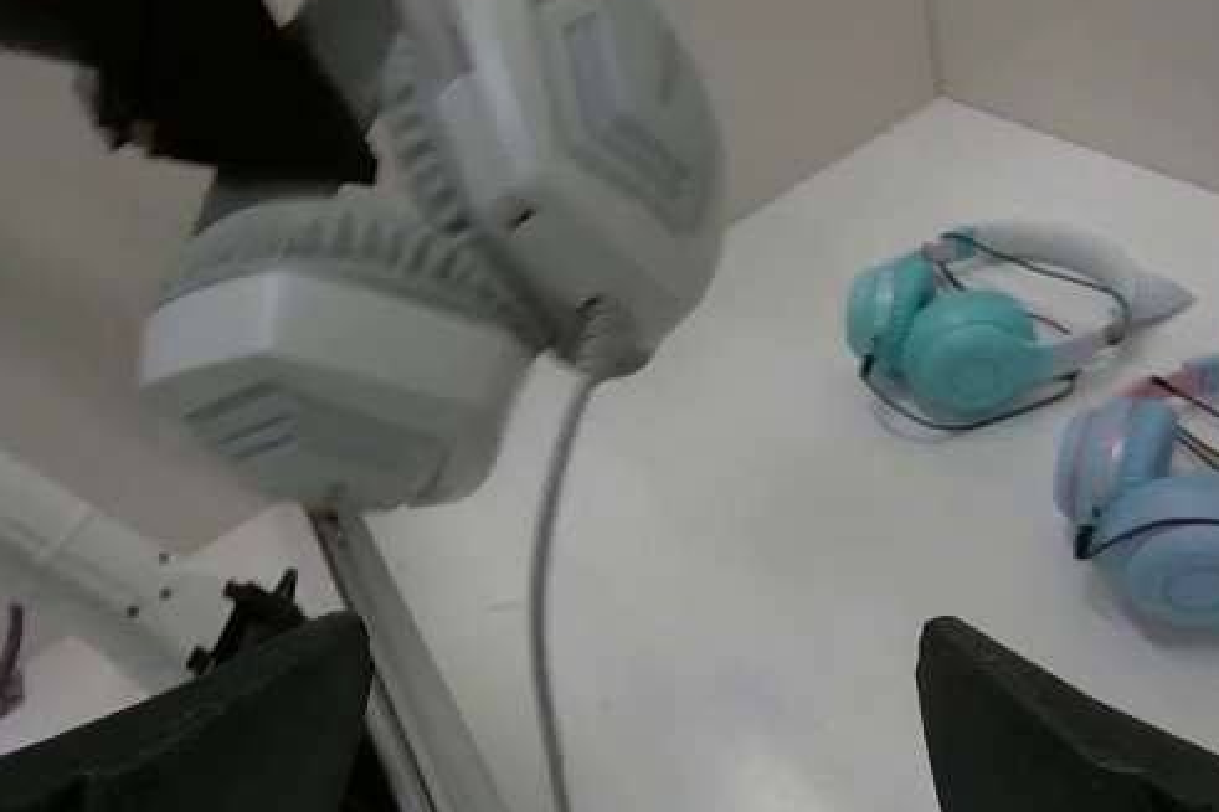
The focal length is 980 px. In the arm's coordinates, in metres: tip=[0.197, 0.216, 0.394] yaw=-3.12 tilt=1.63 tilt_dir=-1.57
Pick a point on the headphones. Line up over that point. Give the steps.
Headphones: pixel (1197, 547)
Where the gripper would land: below the picture
Offset right in the picture ~ 0.172 m
Offset up in the picture ~ 0.232 m
Picture right, in the arm's axes = (cos(yaw), sin(yaw)) = (cos(-3.12), sin(-3.12)) = (-1.000, -0.022)
Picture up, in the arm's axes = (-sin(yaw), cos(yaw)) = (0.022, -1.000)
Move = offset right * picture right + offset up * picture up = 0.172 * (-1.000, -0.022) + 0.232 * (0.022, -1.000) = (-0.167, -0.236) m
New position = tip + move = (0.197, 0.216) + (-0.167, -0.236) = (0.030, -0.020) m
Length of the move = sqrt((-0.167)**2 + (-0.236)**2) = 0.289 m
Already lined up (within 0.02 m)? 0.289 >= 0.02, so no
